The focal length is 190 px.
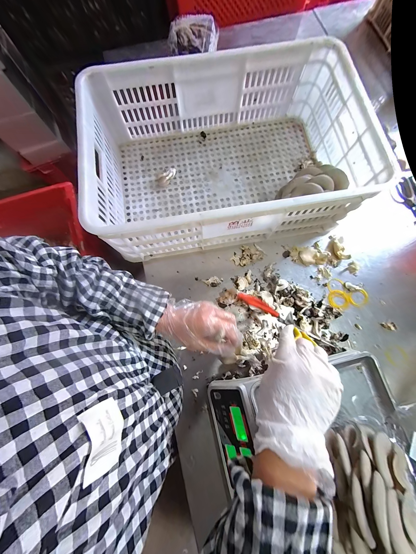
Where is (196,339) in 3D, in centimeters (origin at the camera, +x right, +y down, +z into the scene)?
(-1.9, 10.3, 31.1)

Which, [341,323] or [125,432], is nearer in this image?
[125,432]

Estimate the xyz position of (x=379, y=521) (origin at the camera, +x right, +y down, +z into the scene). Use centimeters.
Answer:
(19.5, 27.9, 21.6)

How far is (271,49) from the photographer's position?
0.427m

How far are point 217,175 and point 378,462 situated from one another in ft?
2.135

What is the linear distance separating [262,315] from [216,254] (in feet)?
0.647

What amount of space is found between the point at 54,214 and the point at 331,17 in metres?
1.298

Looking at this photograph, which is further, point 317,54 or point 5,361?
point 317,54

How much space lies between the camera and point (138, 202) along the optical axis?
540 mm

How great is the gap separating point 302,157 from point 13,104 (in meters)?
1.426

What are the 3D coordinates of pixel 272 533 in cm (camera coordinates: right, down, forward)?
(5.0, 20.0, 14.8)

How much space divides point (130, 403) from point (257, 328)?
13.55 inches

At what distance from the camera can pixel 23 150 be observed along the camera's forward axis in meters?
1.168

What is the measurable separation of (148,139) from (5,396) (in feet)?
2.234

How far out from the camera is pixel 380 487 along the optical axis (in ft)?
0.760

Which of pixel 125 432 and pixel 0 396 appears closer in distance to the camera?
pixel 0 396

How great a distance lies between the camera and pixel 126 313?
12.14 inches

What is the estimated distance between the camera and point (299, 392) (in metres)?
0.201

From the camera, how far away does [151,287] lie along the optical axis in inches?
13.94

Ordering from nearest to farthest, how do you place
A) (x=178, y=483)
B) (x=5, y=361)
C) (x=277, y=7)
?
(x=5, y=361)
(x=178, y=483)
(x=277, y=7)

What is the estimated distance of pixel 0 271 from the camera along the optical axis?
0.625 feet

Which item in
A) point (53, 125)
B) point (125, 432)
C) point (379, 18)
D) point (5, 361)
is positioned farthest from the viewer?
point (53, 125)

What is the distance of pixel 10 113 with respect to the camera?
1.000m
